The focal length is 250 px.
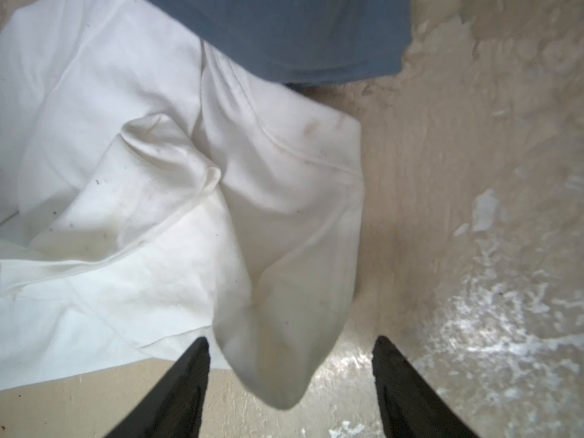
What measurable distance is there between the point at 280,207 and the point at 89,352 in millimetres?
201

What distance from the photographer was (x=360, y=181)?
0.343 feet

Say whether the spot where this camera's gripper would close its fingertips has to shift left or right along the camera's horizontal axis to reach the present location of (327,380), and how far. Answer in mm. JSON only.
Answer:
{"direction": "right", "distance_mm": 20}

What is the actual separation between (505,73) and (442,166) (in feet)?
0.13

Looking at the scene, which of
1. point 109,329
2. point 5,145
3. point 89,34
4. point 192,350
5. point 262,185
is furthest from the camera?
point 5,145

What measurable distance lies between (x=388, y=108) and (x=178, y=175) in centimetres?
10.4

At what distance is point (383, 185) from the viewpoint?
0.377 feet

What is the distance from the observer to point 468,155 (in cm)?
10.3

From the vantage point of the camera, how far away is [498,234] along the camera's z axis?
100mm

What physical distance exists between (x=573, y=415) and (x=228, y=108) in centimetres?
19.4

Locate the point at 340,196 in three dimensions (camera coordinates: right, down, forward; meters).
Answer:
(0.021, -0.009, 0.105)

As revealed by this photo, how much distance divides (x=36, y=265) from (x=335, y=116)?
173 millimetres

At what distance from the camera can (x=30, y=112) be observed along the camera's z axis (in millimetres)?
191

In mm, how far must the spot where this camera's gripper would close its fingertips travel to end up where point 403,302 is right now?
58

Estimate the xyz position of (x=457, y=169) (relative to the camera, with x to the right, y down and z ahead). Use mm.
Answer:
(70, -20, 104)

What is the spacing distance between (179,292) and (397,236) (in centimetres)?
11.5

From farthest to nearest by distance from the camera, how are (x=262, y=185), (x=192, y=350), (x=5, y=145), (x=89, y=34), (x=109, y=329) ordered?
1. (x=5, y=145)
2. (x=109, y=329)
3. (x=89, y=34)
4. (x=262, y=185)
5. (x=192, y=350)

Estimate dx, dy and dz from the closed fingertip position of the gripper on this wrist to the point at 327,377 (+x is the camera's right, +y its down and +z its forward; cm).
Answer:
(2.0, 2.7, 3.3)

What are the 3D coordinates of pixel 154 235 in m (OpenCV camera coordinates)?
(-0.070, 0.008, 0.124)

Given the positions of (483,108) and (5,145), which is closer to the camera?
(483,108)

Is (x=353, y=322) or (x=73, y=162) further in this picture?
(x=73, y=162)

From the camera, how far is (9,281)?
0.463 feet

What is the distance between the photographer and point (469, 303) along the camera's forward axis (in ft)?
0.34

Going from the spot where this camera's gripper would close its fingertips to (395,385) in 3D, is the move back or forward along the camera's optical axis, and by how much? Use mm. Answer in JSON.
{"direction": "back", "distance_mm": 18}

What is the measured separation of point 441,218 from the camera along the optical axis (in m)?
0.11

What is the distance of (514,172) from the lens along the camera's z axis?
9.8 cm
